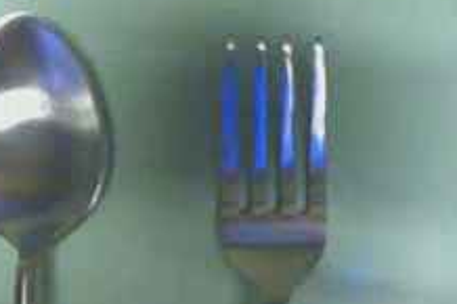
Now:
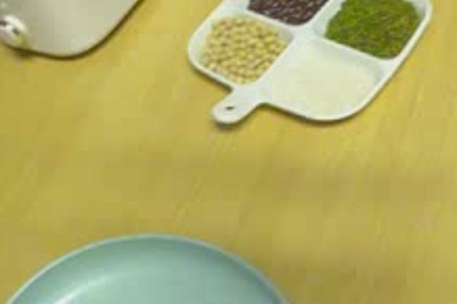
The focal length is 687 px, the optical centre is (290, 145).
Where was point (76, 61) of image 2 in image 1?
out of view
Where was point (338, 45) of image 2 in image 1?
out of view
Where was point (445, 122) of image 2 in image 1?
out of view
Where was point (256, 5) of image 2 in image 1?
out of view
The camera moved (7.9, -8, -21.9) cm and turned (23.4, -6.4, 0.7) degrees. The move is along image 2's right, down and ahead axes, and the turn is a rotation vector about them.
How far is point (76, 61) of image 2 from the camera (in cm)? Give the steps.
In image 1: out of view, so can't triangulate
Depth by eye ≈ 55.2 cm
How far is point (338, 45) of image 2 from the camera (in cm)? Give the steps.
In image 1: out of view, so can't triangulate
Depth by eye ≈ 49.9 cm
